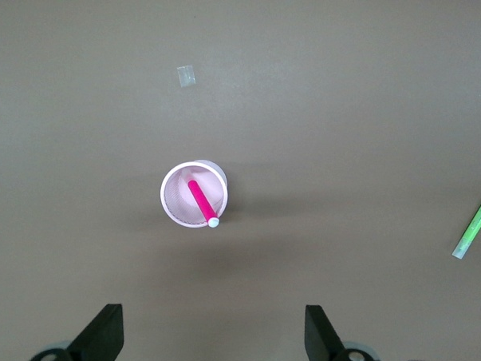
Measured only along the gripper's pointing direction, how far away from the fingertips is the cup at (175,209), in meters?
I'd say 0.281m.
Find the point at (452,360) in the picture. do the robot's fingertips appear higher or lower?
The robot's fingertips are higher in the picture.
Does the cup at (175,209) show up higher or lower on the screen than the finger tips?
In the picture, the cup at (175,209) appears higher than the finger tips.
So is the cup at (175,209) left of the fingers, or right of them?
Left, that's it.
